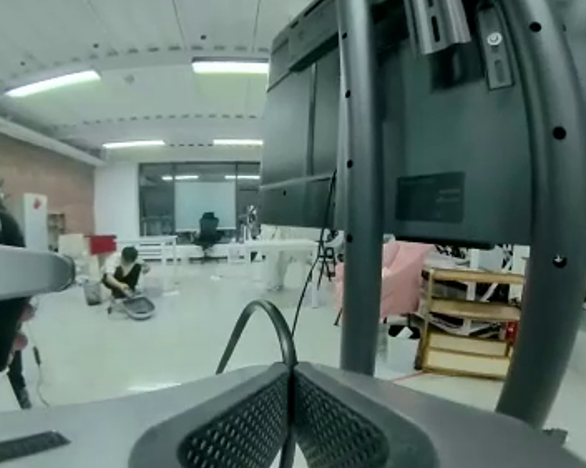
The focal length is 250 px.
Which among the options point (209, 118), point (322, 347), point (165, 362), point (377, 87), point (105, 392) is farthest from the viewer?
point (209, 118)

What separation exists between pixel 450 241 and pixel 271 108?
674 millimetres

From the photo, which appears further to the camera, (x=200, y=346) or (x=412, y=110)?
(x=200, y=346)

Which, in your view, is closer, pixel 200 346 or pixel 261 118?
pixel 200 346

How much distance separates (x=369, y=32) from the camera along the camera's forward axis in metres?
0.28

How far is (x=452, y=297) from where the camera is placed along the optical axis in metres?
1.58

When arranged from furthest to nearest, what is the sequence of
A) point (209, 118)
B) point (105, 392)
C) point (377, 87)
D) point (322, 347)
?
point (209, 118) → point (322, 347) → point (105, 392) → point (377, 87)

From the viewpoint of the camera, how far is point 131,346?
5.793ft

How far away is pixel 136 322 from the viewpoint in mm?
2224

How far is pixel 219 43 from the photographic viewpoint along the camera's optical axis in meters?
2.20

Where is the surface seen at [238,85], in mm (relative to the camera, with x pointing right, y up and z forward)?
(-728, 1994, 3046)

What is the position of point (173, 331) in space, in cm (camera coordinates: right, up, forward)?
(-110.8, -89.9, 210.4)

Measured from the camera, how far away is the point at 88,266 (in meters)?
3.73

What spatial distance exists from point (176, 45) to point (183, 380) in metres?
3.04

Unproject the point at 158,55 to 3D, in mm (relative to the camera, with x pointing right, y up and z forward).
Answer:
(-1418, 1907, 2157)

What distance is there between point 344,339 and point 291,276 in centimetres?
349.3

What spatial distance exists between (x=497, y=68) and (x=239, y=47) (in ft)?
9.39

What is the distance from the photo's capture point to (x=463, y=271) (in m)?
1.48

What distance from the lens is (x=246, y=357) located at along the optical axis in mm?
1733

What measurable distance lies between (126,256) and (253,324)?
1713 mm

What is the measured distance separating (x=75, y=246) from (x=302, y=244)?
3.88 metres

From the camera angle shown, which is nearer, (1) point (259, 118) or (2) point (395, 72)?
(2) point (395, 72)

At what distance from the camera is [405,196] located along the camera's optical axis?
326mm
